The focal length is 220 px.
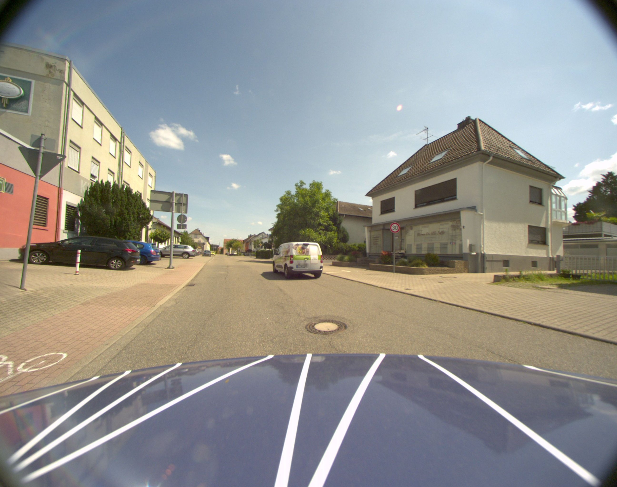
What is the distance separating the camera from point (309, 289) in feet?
27.8

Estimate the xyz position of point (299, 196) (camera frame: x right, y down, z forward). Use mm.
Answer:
(-1143, -5702, 25110)

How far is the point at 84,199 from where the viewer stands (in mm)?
14370

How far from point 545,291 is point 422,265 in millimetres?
5354

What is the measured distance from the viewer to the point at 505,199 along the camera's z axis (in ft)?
47.6

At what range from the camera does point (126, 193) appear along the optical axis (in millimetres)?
15162

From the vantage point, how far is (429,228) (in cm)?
1590

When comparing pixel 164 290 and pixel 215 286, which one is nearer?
pixel 164 290

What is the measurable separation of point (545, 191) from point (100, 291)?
27.0m

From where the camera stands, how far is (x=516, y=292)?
7.35 meters

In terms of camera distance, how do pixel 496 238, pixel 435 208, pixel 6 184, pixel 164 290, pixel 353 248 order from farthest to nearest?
pixel 353 248, pixel 435 208, pixel 496 238, pixel 6 184, pixel 164 290

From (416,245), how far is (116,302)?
689 inches

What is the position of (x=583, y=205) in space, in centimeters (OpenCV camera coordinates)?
(6626, -983, 5251)

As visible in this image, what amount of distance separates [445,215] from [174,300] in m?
15.5

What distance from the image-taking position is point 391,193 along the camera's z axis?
20.4 meters

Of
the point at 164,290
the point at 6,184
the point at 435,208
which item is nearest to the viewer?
the point at 164,290

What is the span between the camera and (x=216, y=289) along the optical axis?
860cm

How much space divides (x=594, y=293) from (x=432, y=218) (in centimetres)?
924

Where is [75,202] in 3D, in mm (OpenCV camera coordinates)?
(-14607, -2729, 13493)

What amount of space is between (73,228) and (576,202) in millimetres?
91357

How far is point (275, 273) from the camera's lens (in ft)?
42.5

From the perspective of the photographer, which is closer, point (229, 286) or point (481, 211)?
point (229, 286)

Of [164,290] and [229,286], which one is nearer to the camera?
[164,290]
